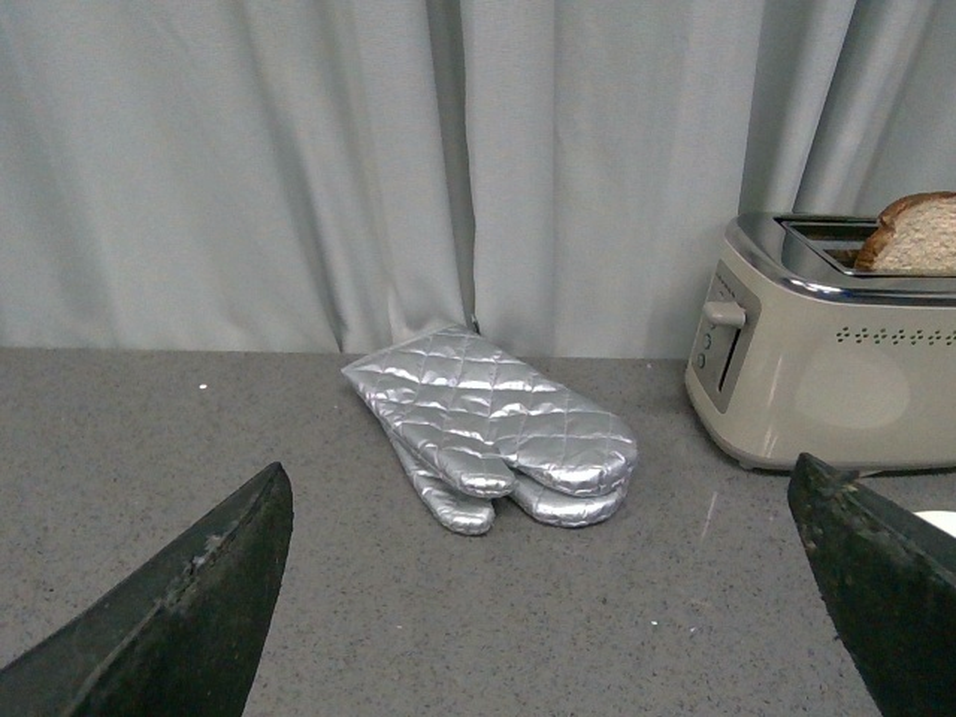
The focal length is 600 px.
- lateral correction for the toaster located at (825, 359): right
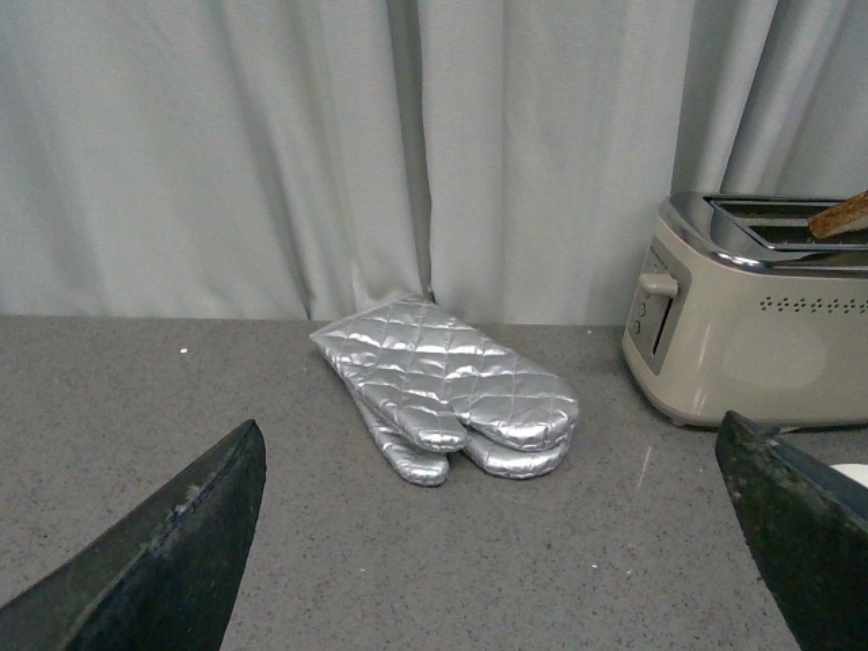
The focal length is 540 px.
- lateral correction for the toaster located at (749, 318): right
